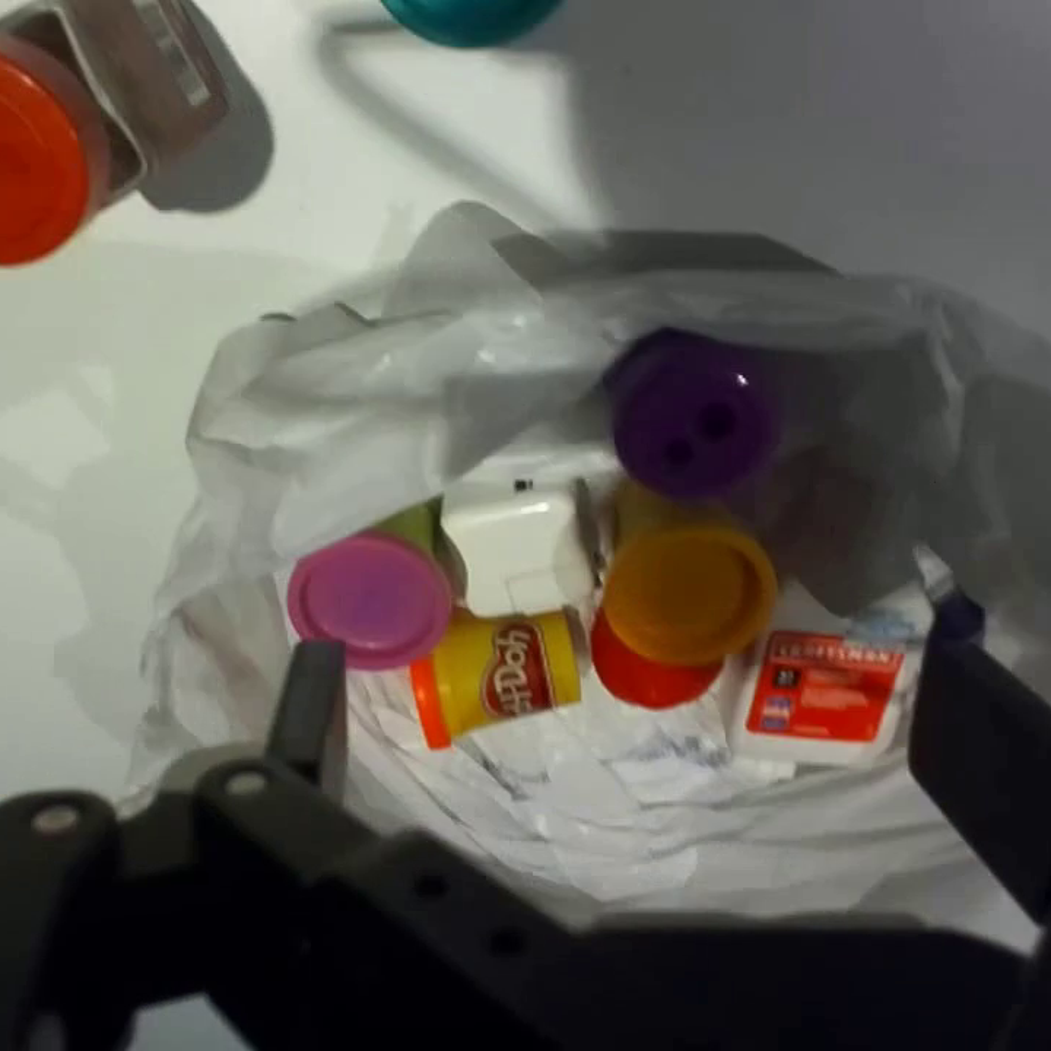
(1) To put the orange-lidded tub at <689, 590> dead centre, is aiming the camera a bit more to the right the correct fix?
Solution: yes
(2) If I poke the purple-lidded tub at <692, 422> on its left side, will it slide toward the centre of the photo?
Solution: no
